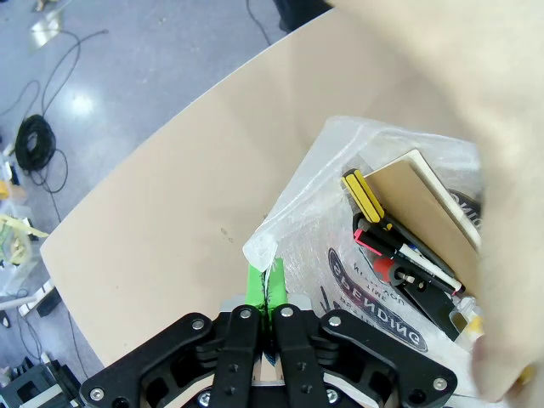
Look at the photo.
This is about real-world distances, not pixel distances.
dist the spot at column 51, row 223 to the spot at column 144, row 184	1.5 meters
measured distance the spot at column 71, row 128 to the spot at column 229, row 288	1.6 meters
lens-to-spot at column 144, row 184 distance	0.4 meters
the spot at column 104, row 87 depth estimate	1.4 meters
